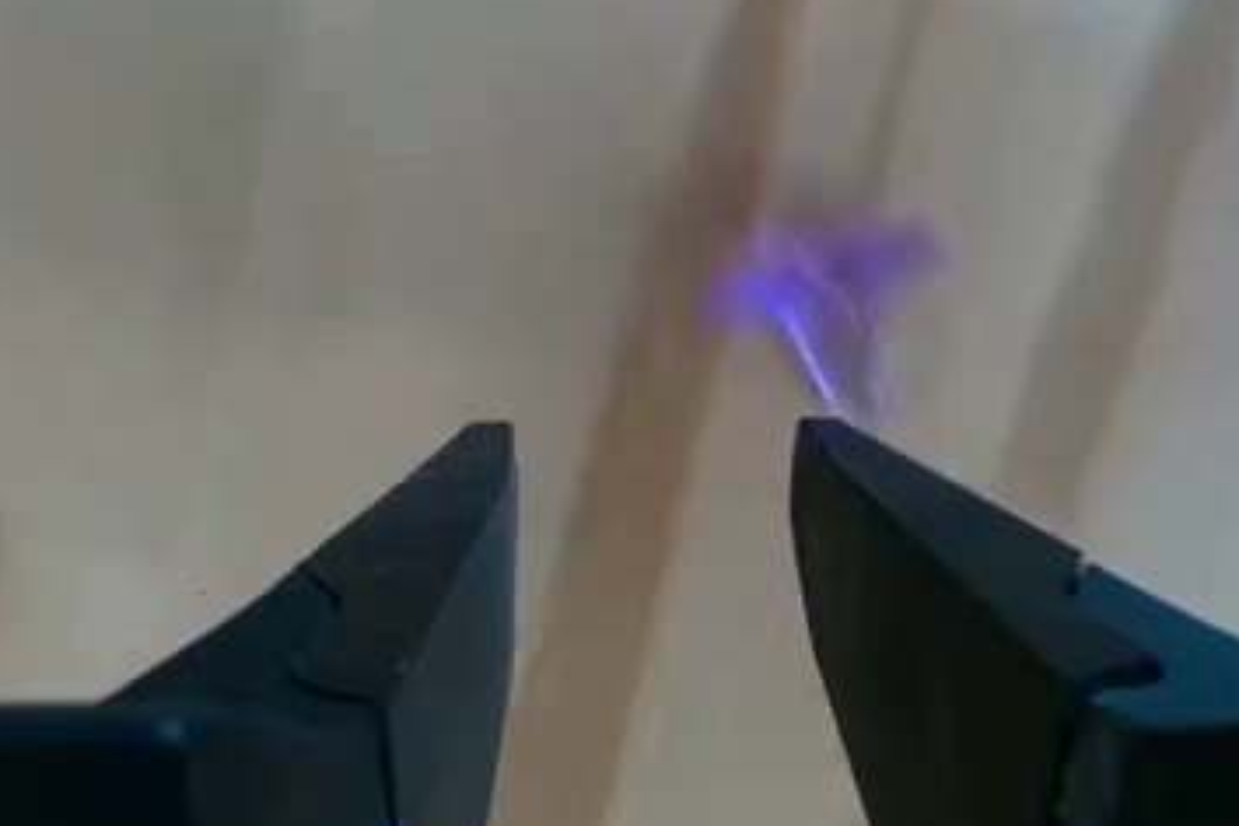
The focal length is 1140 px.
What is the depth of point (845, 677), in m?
0.09
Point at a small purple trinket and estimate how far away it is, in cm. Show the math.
Location: (813, 292)
Opposite edges: (794, 360), (855, 204)
Size in the image = sqrt((855 - 794)^2 + (360 - 204)^2) = 168 px
Real size ≈ 1.8 cm
Distance from the camera = focal length * real size / size in the image = 1140 * 1.8 / 168 = 12.2 cm
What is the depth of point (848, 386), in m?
0.13
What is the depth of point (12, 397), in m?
0.14
